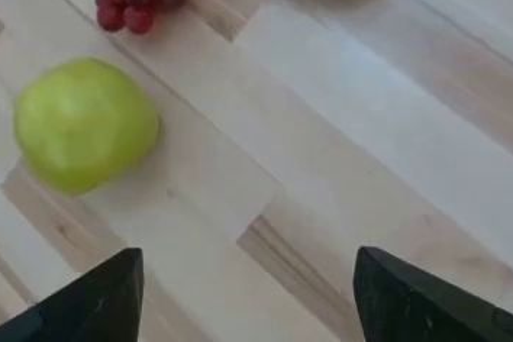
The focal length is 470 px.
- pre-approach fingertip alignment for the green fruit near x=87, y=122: Left: 7.3 centimetres, up: 0.3 centimetres
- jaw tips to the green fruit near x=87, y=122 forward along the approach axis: 14.4 centimetres
